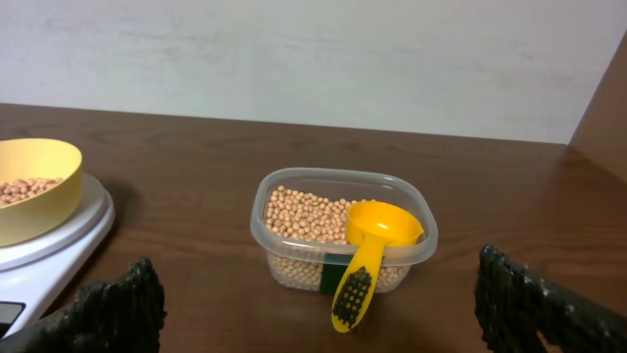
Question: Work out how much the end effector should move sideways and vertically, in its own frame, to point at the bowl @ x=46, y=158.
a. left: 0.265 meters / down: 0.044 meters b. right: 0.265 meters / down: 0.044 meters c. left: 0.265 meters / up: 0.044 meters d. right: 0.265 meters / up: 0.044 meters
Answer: a

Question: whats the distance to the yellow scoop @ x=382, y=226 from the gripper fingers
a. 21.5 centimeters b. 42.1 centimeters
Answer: a

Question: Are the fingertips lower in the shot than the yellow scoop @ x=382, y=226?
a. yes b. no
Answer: a

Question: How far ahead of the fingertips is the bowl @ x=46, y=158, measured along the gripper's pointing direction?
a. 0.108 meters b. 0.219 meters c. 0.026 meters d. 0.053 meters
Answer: b

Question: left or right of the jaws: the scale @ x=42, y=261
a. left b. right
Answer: a

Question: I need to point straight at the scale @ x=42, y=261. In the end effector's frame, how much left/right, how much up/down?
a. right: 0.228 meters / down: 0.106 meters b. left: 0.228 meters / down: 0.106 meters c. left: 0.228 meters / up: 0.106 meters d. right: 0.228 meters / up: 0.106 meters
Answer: b

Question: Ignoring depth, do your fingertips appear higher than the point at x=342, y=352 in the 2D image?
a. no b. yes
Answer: b

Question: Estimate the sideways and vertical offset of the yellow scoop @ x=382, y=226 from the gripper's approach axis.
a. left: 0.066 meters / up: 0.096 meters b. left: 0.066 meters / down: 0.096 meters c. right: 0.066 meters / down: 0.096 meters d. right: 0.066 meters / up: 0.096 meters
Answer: c

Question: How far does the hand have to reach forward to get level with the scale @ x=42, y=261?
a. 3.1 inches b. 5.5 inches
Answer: b

